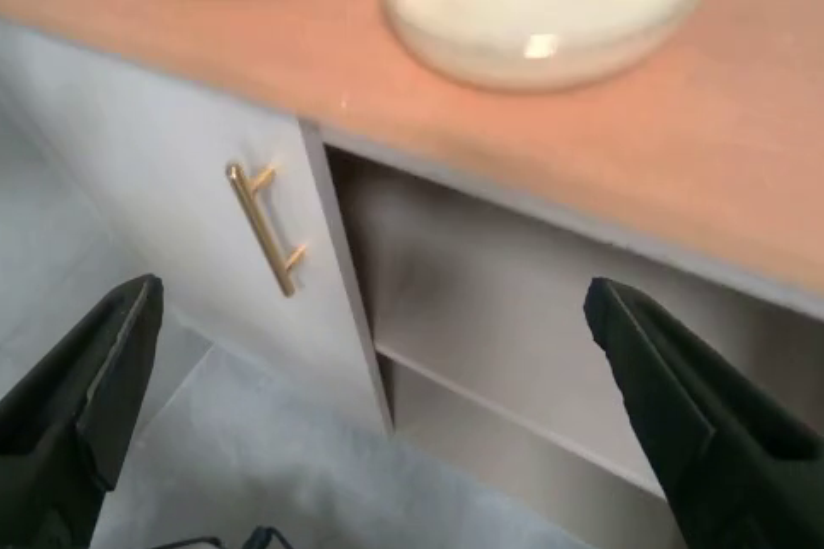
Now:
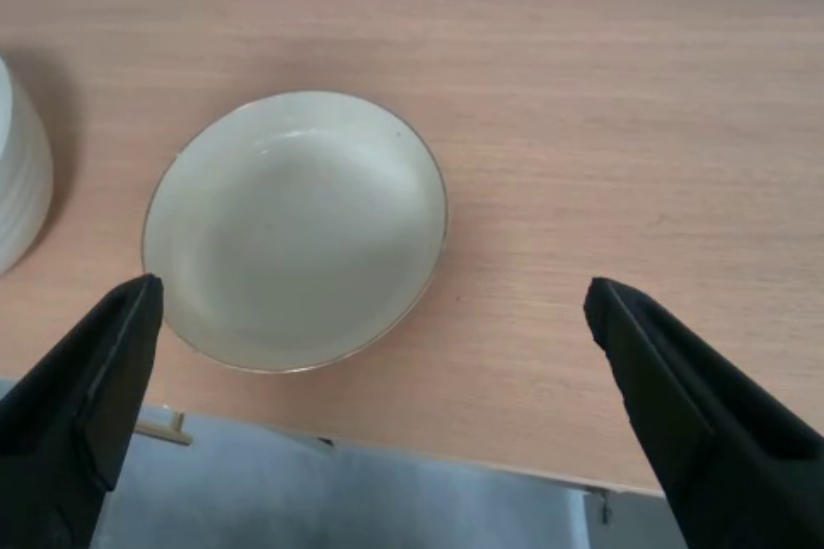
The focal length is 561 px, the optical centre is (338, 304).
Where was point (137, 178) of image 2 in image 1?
out of view
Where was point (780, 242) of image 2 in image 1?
out of view
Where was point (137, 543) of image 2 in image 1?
[166, 458]
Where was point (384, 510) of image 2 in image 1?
[418, 523]
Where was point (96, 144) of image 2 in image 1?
out of view
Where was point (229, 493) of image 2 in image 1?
[270, 446]
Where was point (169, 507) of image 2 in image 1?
[209, 437]
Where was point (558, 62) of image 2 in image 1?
out of view
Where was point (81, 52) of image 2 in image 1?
out of view
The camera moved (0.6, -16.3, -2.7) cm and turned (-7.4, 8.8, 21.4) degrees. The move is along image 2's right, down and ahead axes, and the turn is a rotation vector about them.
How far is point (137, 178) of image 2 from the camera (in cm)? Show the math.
Match in image 1: out of view, so can't triangulate
Depth ≈ 32.3 cm
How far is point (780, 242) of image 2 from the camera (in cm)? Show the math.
Match in image 1: out of view, so can't triangulate
Depth ≈ 23.8 cm
